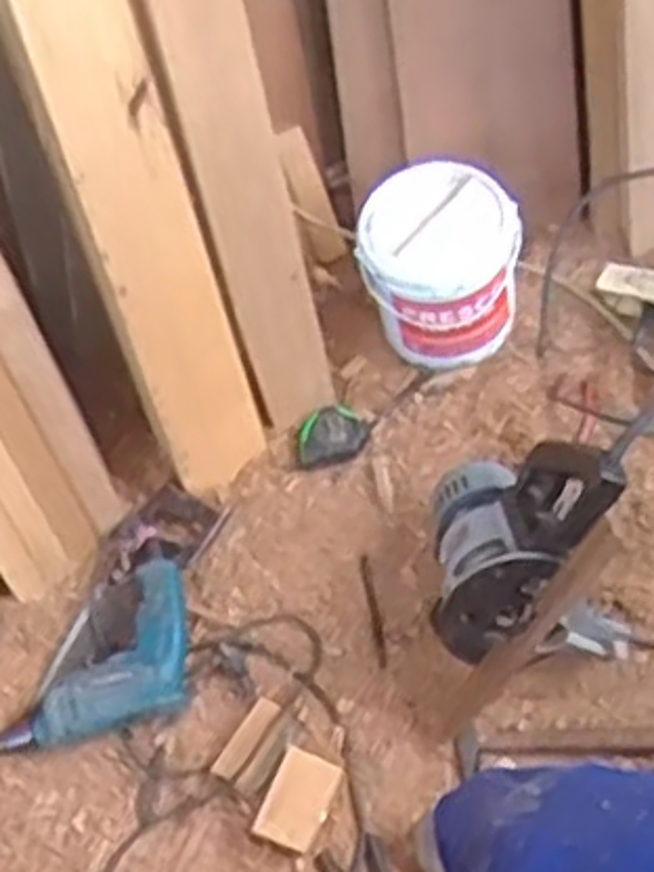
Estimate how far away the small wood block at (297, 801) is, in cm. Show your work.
Edges: (317, 754), (278, 850)
Real span ≈ 10.7 cm
Span in pixels = sqrt((317 - 278)^2 + (850 - 754)^2) = 104 px
Focal length ≈ 1230 px
Depth = focal length * real span / span in pixels = 1230 * 10.7 / 104 = 126.5 cm
